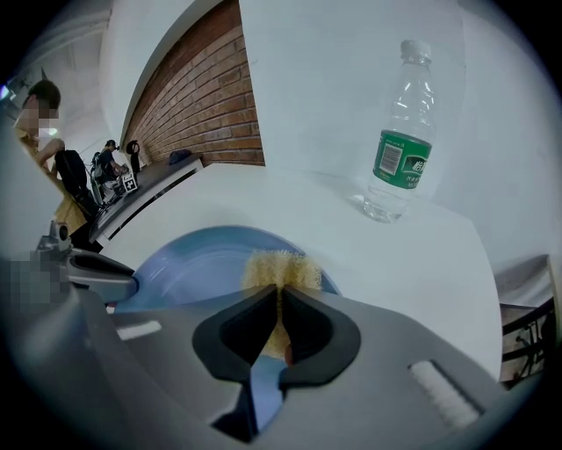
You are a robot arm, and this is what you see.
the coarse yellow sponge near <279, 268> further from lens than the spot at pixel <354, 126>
nope
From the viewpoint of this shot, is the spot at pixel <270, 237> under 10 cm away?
nope
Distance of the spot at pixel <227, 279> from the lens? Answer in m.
about 0.135 m
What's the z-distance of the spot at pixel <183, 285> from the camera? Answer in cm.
about 13.2 cm
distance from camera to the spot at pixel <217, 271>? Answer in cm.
about 14.2 cm
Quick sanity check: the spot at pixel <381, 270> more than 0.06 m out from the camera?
yep
